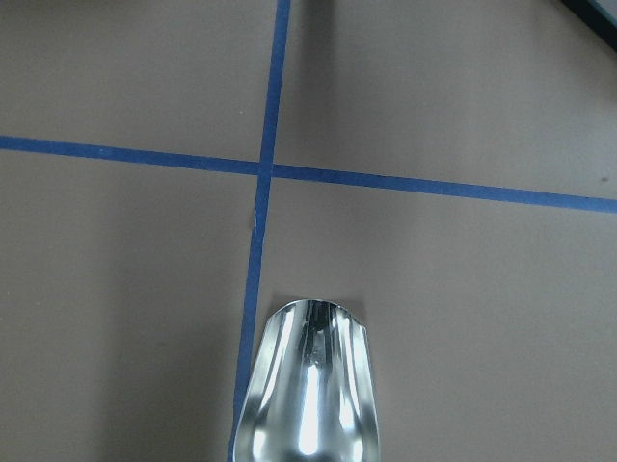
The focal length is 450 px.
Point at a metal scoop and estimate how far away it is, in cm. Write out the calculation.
Position in the image: (308, 394)
Edges: (250, 380), (372, 380)
Size in pixels = 372 - 250 = 122 px
True size: about 8.9 cm
Distance from the camera = focal length * true size / size in pixels = 450 * 8.9 / 122 = 32.8 cm
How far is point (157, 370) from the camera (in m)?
0.335
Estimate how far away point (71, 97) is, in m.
0.336
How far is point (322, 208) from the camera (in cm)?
34.0
